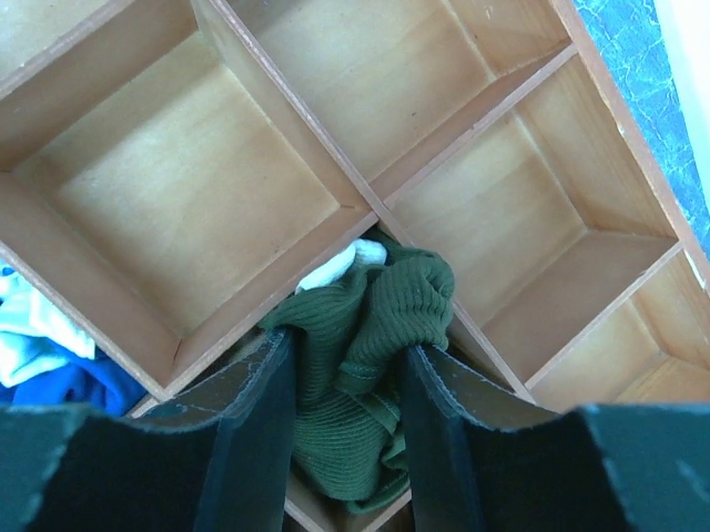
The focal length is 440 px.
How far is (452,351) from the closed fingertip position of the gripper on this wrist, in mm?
46

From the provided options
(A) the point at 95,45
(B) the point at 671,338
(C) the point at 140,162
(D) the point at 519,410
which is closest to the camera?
(D) the point at 519,410

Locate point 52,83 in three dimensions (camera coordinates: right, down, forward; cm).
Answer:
(-8.0, -4.9, 11.4)

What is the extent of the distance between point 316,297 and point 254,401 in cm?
4.8

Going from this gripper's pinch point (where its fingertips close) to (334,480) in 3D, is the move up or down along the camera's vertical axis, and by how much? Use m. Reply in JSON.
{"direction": "down", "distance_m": 0.052}

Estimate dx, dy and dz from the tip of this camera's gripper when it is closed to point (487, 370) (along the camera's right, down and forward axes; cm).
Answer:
(5.2, 1.8, 1.1)

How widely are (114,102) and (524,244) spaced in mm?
172

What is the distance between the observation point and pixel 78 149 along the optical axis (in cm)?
14.7

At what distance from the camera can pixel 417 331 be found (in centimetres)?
12.1

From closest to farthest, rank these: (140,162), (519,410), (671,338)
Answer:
(519,410) < (140,162) < (671,338)

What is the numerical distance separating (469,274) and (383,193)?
0.071 metres

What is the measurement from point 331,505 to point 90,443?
0.144m

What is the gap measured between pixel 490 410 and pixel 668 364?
0.202 metres

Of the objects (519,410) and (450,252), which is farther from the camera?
(450,252)

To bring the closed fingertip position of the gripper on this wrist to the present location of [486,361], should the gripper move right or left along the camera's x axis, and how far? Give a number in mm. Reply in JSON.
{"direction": "right", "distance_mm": 50}

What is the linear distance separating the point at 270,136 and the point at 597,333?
17.9cm

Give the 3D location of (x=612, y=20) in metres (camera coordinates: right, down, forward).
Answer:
(0.116, -0.110, 0.191)

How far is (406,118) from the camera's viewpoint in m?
0.172

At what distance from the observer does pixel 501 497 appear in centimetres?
5.5

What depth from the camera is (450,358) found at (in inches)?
4.08

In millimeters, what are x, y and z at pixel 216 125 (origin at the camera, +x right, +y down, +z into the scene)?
(-49, -51, 157)

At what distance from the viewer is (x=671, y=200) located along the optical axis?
155 millimetres

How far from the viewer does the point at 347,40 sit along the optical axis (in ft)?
0.531

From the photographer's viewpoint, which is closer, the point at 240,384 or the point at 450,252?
the point at 240,384

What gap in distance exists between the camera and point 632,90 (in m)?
0.200

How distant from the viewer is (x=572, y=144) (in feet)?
0.557

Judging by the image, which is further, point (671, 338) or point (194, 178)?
point (671, 338)
